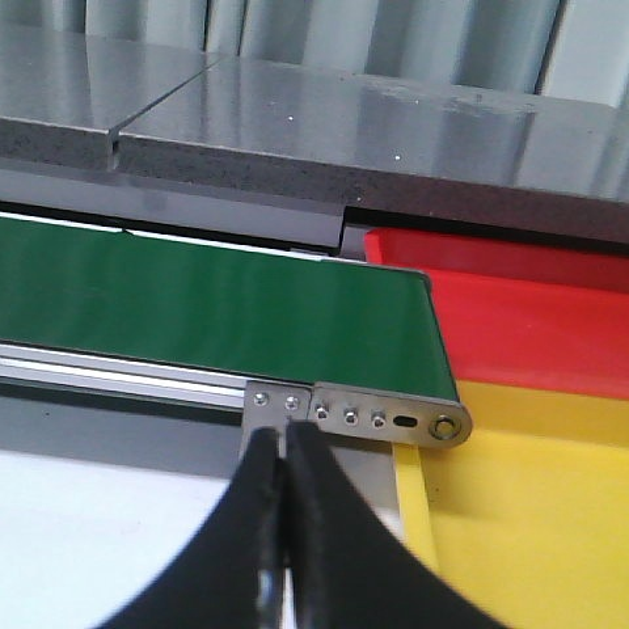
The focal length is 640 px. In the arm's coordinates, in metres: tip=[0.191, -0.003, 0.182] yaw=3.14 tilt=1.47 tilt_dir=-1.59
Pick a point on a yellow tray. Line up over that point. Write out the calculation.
Yellow tray: at (560, 511)
Where the gripper would land: below the image
Error right in the image: about 0.167 m
Error up in the image: about 0.179 m
Image right, in the arm's axes = (cos(yaw), sin(yaw)) = (cos(3.14), sin(3.14)) = (-1.000, 0.002)
Image up, in the arm's axes = (-sin(yaw), cos(yaw)) = (-0.002, -1.000)
Move = error right * image right + error up * image up = 0.167 * (-1.000, 0.002) + 0.179 * (-0.002, -1.000) = (-0.167, -0.179) m
Goal = tip + move = (0.191, -0.003) + (-0.167, -0.179) = (0.024, -0.182) m
Distance to move = sqrt((-0.167)^2 + (-0.179)^2) = 0.245 m
Lined up before moving (within 0.02 m)? 0.245 >= 0.02, so no
